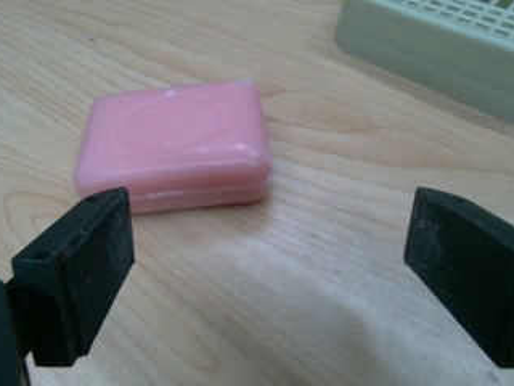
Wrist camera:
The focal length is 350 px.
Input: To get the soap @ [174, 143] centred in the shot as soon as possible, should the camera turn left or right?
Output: Left.
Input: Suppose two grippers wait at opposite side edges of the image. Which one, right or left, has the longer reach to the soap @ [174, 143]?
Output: Right.
